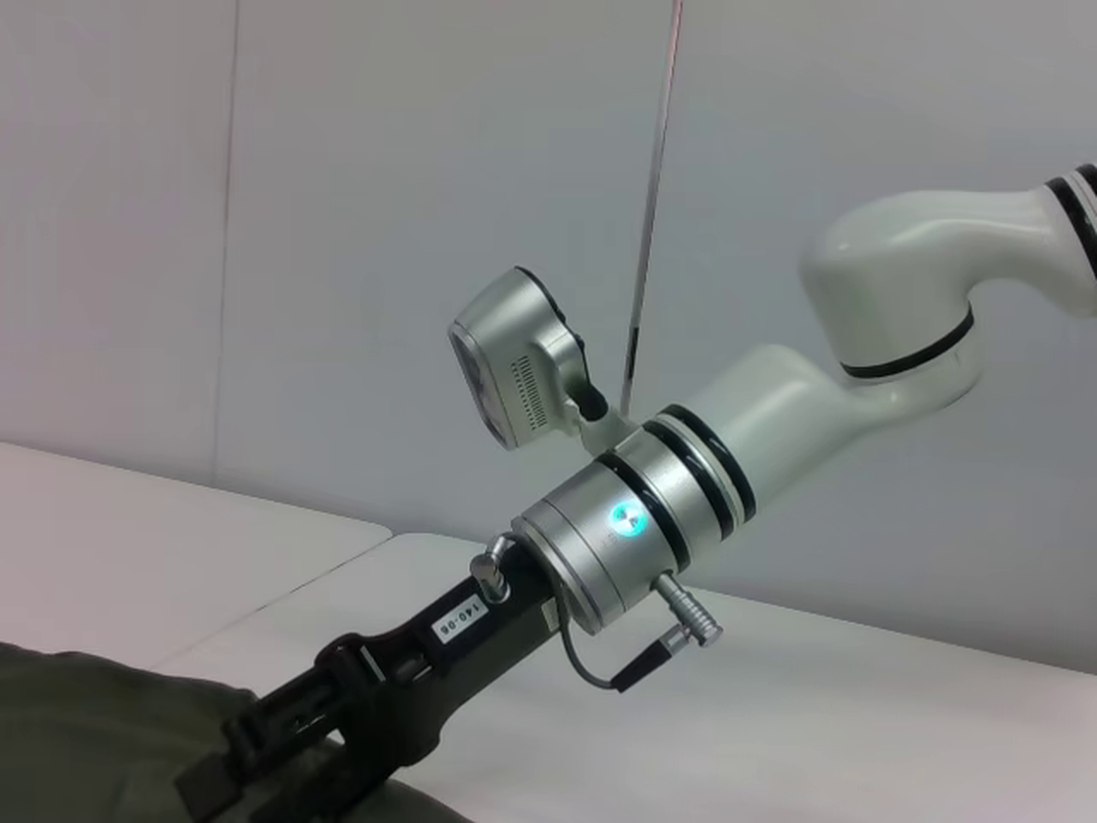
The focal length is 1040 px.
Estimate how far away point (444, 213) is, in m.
0.85
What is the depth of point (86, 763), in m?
0.48
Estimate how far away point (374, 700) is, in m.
0.42
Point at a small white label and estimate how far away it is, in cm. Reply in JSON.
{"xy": [449, 623], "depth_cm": 44.1}
